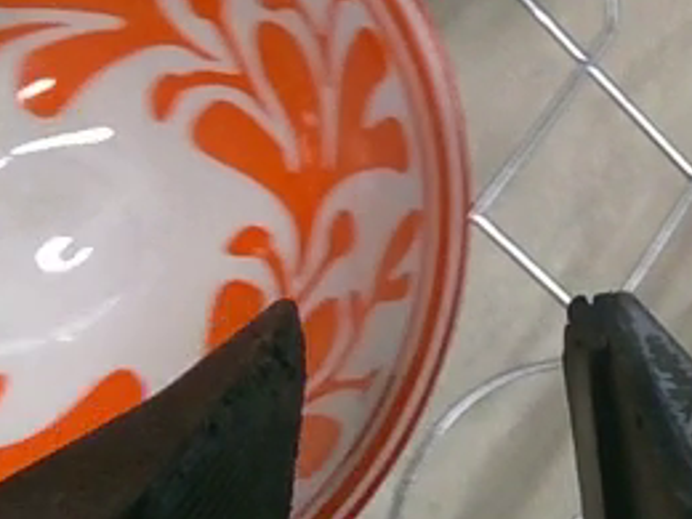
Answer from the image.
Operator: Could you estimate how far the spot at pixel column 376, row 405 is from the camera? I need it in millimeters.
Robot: 152 millimeters.
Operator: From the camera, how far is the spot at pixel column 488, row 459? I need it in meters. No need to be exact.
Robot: 0.28 meters.
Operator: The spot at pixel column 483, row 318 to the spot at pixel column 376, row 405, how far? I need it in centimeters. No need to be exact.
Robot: 13 centimeters.
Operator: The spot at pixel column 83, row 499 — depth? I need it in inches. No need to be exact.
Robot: 4 inches.
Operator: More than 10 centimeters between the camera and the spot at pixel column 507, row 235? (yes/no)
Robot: Yes.
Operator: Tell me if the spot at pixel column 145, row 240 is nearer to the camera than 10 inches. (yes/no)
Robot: Yes.
